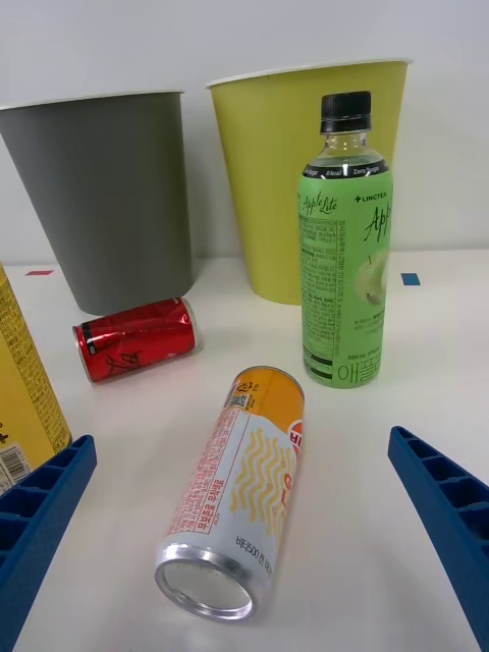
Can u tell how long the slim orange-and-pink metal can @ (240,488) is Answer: 139 mm.
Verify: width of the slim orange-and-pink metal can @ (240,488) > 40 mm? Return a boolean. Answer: True
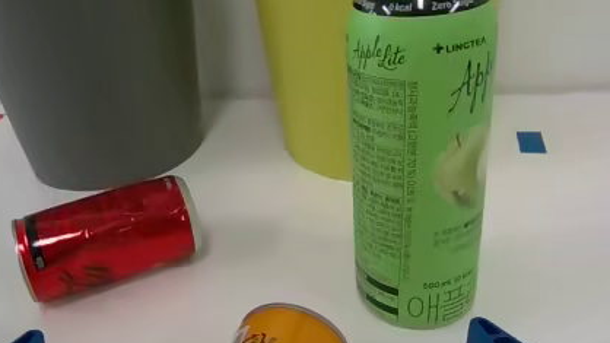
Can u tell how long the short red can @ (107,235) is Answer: 101 mm.
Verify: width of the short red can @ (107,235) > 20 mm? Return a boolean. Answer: True
